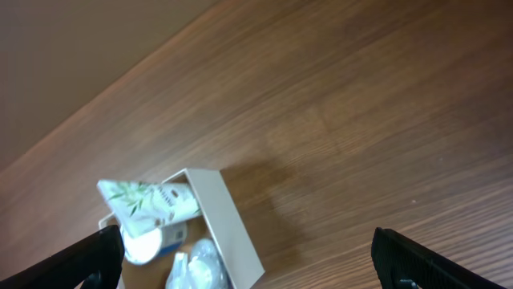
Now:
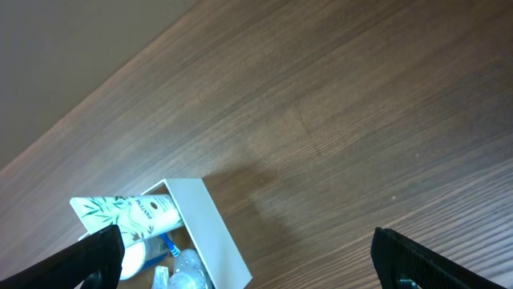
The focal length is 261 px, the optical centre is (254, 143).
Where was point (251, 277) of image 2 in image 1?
[263, 271]
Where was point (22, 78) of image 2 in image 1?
[52, 64]
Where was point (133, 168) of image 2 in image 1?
[152, 157]
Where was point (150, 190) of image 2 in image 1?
[170, 179]
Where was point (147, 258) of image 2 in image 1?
[163, 246]
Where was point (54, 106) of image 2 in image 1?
[80, 92]
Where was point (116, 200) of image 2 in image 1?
[139, 185]
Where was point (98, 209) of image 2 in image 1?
[124, 193]
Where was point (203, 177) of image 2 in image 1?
[221, 170]
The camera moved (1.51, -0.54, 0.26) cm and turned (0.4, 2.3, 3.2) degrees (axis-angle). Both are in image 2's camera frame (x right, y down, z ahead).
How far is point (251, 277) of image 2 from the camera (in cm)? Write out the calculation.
In image 1: (263, 271)
Lens distortion: small
With the camera's turn undone = (263, 271) rotated by (-0.4, -2.3, -3.2) degrees = (260, 273)
Shift in x = 260 - 251 = 9 px, too small to triangulate
Depth ≈ 41.1 cm
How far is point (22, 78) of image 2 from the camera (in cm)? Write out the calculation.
In image 1: (52, 64)
Lens distortion: small
With the camera's turn undone = (52, 64) rotated by (-0.4, -2.3, -3.2) degrees = (31, 75)
Shift in x = 31 - 22 = 9 px, too small to triangulate
Depth ≈ 46.2 cm
